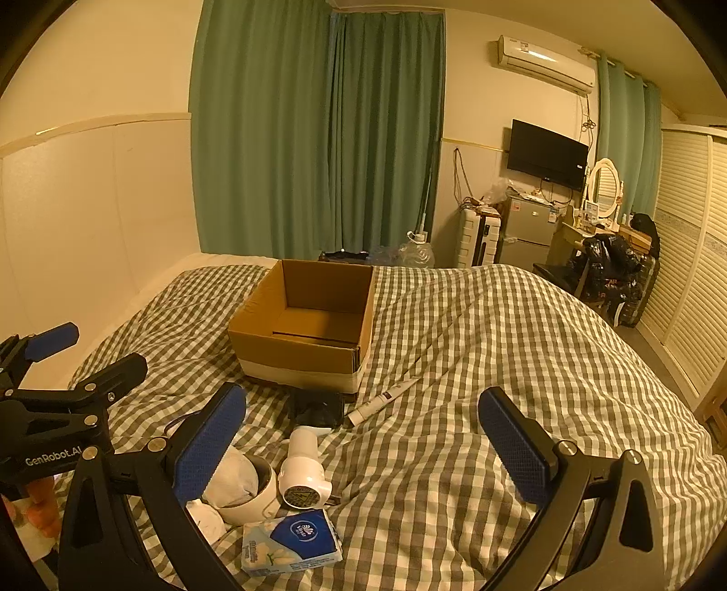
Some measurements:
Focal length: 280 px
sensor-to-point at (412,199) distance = 230.6 centimeters
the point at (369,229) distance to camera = 250.9 centimeters
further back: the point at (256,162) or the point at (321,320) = the point at (256,162)
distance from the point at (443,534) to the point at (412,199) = 244.6 centimeters
